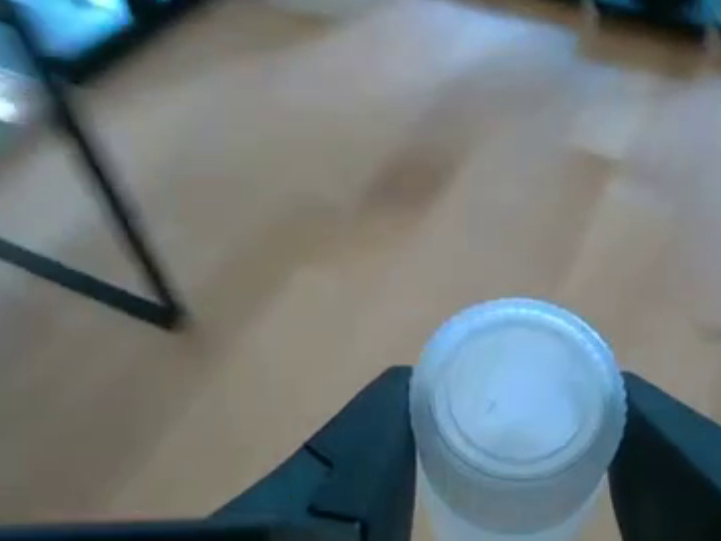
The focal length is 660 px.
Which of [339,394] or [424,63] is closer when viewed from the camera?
[339,394]

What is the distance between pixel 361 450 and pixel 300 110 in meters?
0.445

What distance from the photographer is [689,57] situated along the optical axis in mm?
511

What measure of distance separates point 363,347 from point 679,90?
13.07 inches

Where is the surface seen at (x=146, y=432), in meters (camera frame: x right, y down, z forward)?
(-0.102, 0.079, 0.331)

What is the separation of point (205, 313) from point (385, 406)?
300mm

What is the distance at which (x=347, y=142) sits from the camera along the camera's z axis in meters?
0.468

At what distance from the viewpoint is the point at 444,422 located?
0.295 ft

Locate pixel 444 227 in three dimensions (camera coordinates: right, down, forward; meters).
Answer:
(0.053, -0.026, 0.405)

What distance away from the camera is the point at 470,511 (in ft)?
0.299

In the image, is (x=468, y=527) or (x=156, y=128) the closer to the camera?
(x=468, y=527)

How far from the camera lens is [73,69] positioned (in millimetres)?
529

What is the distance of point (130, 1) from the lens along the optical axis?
60.2 cm

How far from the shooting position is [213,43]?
566 mm

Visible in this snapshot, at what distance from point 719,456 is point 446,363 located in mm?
38

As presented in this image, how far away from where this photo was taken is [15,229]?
0.436 meters

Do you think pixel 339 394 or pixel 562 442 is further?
pixel 339 394

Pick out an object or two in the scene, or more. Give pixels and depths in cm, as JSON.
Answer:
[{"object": "white bottle", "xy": [513, 422], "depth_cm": 8.9}]
